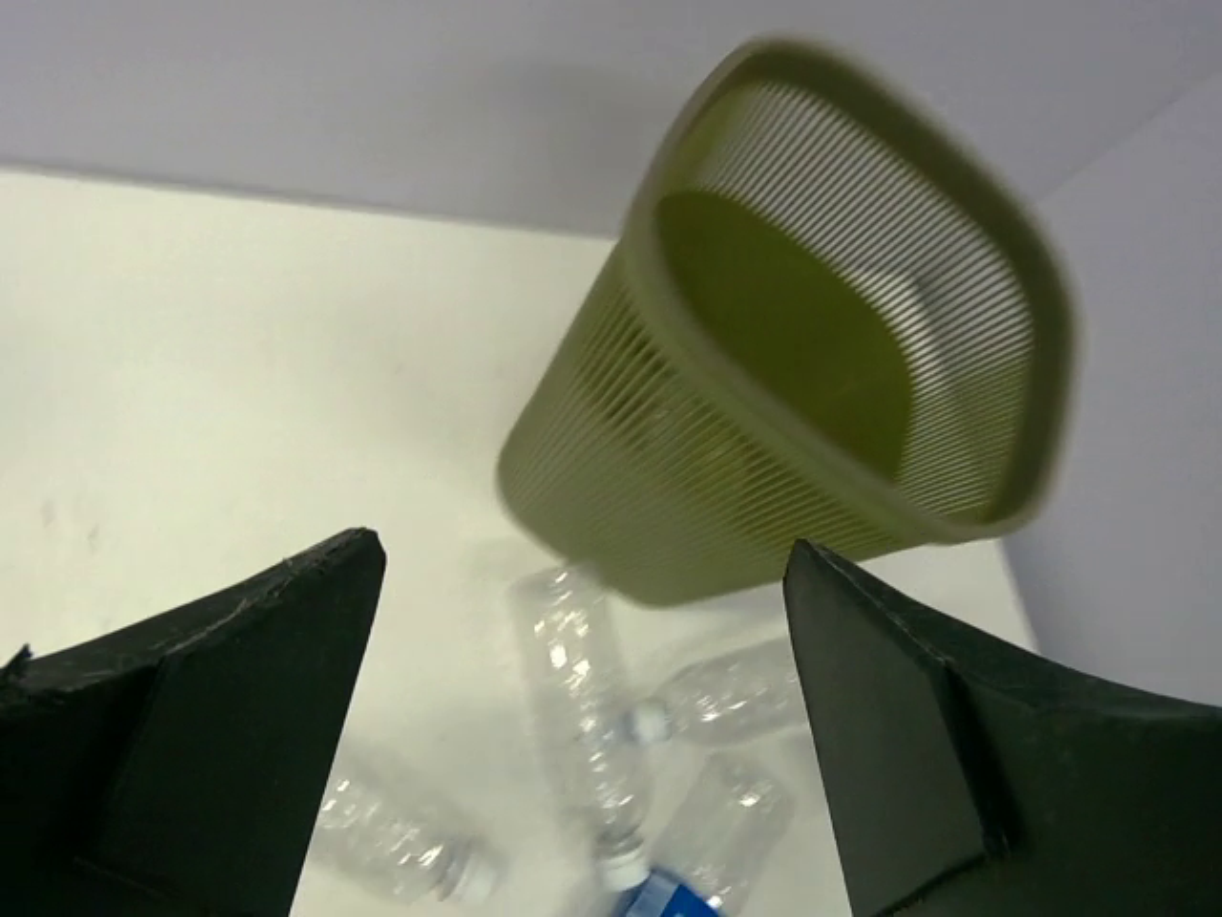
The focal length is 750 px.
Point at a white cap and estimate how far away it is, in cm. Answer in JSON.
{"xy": [621, 870], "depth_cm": 47.9}
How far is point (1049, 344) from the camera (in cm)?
41.8
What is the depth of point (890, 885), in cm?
9.3
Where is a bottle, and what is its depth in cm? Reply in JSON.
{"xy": [562, 616], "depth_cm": 55.9}
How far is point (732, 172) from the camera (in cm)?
46.8
